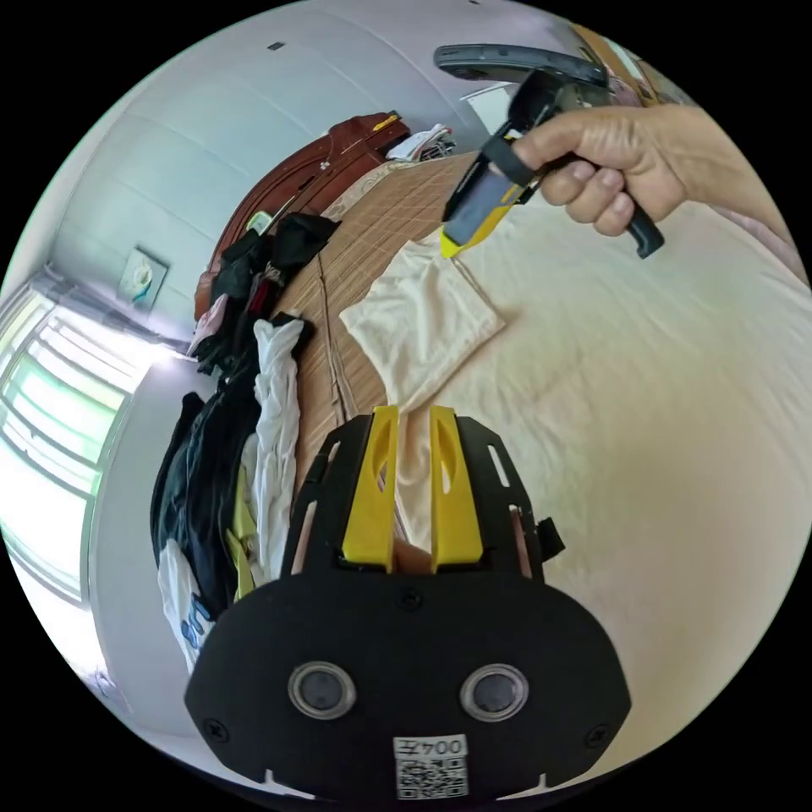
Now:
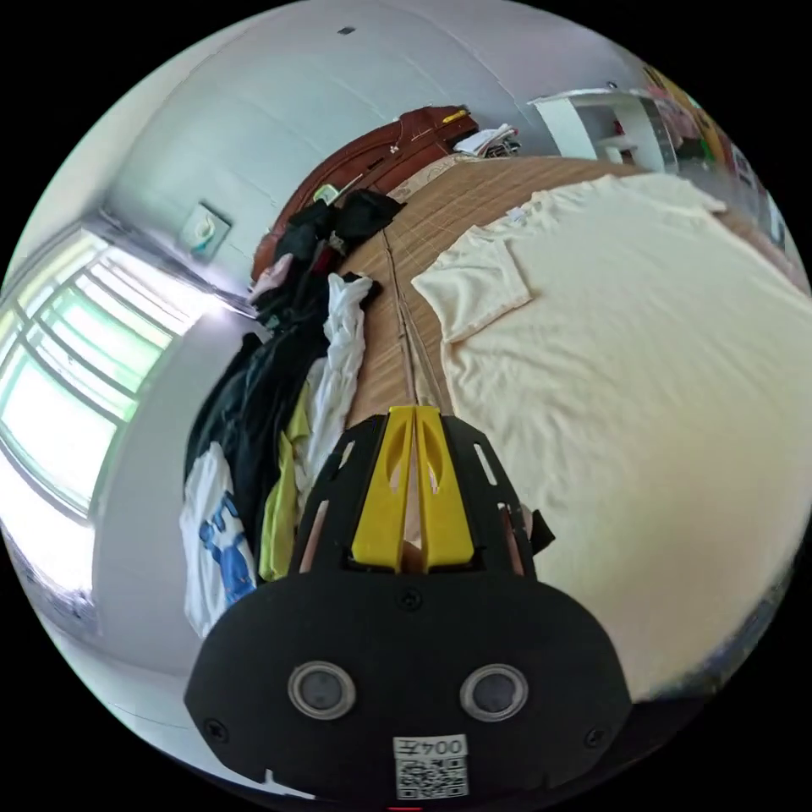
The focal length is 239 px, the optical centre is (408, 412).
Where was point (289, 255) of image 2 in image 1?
[224, 296]
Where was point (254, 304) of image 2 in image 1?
[194, 354]
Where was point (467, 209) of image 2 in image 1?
[400, 221]
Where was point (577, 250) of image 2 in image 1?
[544, 261]
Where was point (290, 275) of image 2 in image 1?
[226, 319]
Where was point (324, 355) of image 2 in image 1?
[255, 432]
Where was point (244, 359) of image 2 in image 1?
[187, 427]
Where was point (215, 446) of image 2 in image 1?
[170, 542]
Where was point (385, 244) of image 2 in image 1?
[319, 272]
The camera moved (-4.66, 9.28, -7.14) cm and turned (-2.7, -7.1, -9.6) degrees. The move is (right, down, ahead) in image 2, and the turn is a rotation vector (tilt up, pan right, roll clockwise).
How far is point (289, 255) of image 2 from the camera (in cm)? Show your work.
Same point in image 1: (224, 296)
Lens distortion: too large to triangulate
Depth ≈ 101.9 cm
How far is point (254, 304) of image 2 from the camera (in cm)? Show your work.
Same point in image 1: (194, 354)
Lens distortion: too large to triangulate
Depth ≈ 101.7 cm
